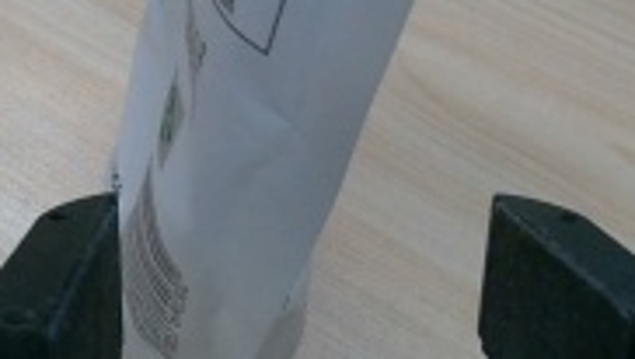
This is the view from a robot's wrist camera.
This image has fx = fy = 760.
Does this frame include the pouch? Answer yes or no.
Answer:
Yes
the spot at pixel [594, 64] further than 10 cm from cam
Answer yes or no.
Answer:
Yes
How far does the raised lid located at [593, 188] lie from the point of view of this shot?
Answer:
I can't find the raised lid in this picture.
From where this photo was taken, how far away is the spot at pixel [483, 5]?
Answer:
As far as I can tell, the spot at pixel [483, 5] is 25.0 cm from the camera.
